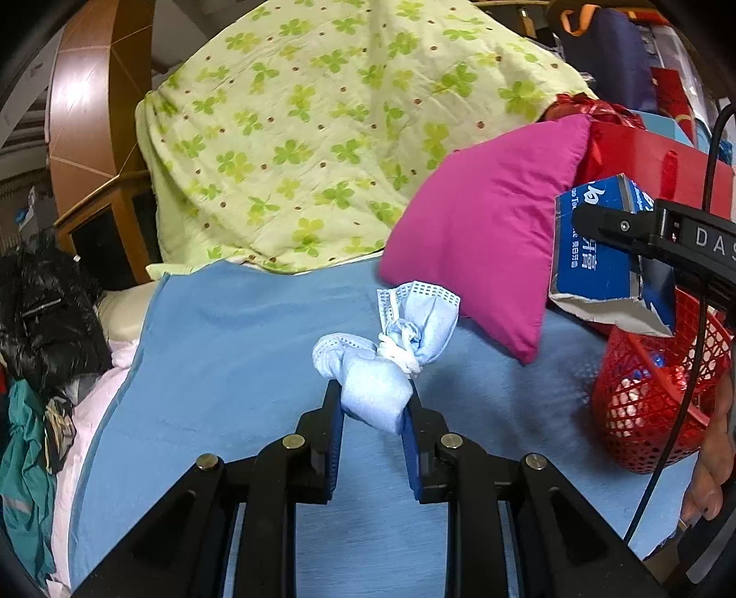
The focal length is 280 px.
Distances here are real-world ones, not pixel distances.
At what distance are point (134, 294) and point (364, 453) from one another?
2.660 ft

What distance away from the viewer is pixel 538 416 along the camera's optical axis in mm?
263

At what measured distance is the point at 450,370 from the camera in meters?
0.342

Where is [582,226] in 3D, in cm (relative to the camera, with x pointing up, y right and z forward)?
(4.6, 11.0, 10.8)

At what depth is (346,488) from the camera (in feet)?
0.765

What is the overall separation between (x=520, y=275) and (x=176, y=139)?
3.570 ft

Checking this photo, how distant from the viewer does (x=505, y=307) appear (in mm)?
333

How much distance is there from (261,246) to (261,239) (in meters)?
0.020

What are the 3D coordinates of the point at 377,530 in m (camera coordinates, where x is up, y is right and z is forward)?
(-0.185, 0.009, 0.193)

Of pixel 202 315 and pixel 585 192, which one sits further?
pixel 202 315

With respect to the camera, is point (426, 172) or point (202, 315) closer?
point (202, 315)

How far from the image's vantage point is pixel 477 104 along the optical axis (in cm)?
50.1

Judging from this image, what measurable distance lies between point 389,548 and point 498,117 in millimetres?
790

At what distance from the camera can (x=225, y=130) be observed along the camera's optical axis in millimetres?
715

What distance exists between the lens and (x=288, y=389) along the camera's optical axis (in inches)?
14.10

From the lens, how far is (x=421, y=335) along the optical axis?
0.130m

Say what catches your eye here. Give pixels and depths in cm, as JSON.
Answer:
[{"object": "pink pillow", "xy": [487, 220], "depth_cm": 34.2}, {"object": "knotted blue face mask", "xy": [391, 364], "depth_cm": 11.3}, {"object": "blue blanket", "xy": [230, 349], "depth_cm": 45.3}, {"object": "green clover quilt", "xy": [331, 138], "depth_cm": 80.7}]

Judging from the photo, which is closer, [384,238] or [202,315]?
[202,315]
